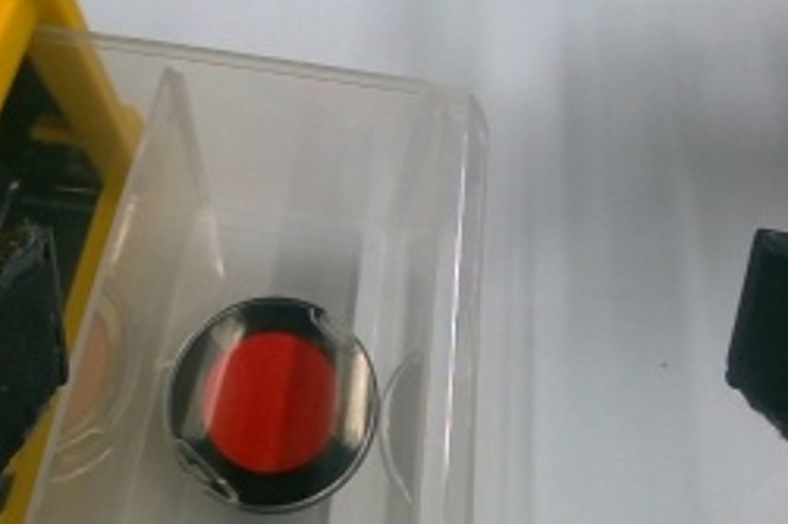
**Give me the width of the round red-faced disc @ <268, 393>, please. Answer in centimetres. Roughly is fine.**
4 cm or so.

